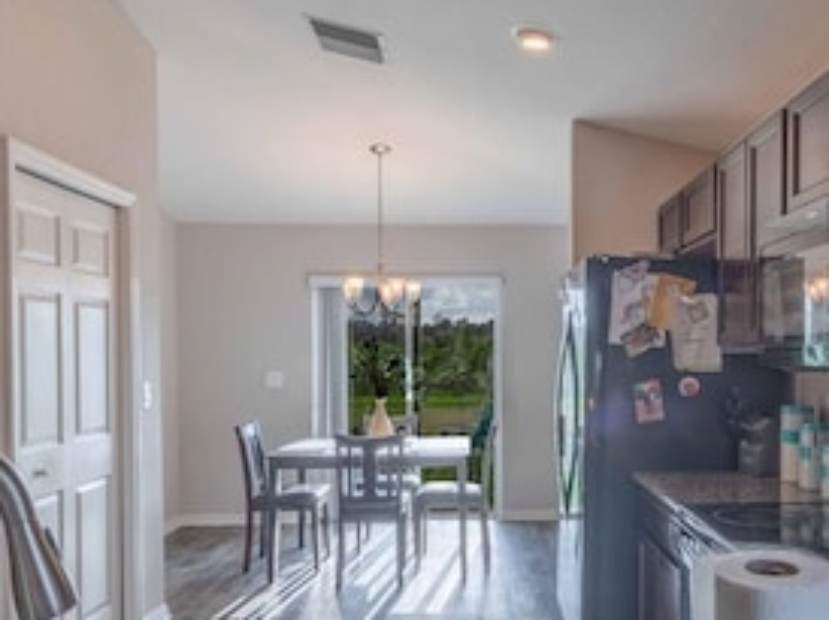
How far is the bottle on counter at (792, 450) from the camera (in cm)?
278.3
